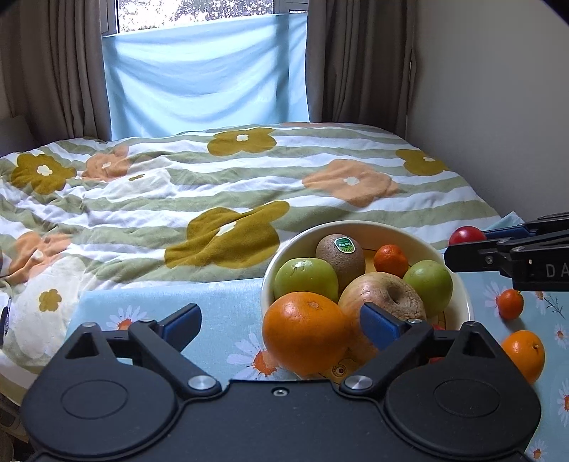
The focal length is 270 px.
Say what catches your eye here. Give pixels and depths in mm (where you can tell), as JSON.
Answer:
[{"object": "small mandarin", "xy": [510, 304]}, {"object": "cream bowl", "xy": [356, 226], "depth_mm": 285}, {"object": "large orange", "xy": [306, 338], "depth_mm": 148}, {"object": "flowered quilt", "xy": [249, 185], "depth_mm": 757}, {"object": "daisy tablecloth", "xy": [221, 313], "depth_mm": 245}, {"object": "brownish apple", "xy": [386, 295], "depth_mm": 177}]

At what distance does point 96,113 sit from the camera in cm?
105.3

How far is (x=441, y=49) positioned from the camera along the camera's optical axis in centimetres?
78.7

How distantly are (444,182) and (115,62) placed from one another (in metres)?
1.645

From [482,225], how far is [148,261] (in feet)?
2.844

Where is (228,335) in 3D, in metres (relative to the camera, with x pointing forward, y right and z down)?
(0.228, -0.047, 0.081)

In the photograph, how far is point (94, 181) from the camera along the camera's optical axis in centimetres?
81.4

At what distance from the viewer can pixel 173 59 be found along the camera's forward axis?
1048 millimetres

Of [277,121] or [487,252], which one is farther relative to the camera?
[277,121]

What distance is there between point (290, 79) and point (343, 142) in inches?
24.11

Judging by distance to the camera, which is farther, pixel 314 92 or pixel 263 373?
pixel 314 92

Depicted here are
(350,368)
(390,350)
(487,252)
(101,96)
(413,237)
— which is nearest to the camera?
(390,350)

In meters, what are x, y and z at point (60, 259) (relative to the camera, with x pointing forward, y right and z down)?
(0.521, -0.578, 0.036)

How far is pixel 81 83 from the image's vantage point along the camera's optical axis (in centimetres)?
86.6

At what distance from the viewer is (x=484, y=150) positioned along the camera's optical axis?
30.52 inches

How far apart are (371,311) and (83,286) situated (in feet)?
2.018

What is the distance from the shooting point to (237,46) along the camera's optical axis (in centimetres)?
108.1

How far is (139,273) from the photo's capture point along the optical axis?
514 millimetres
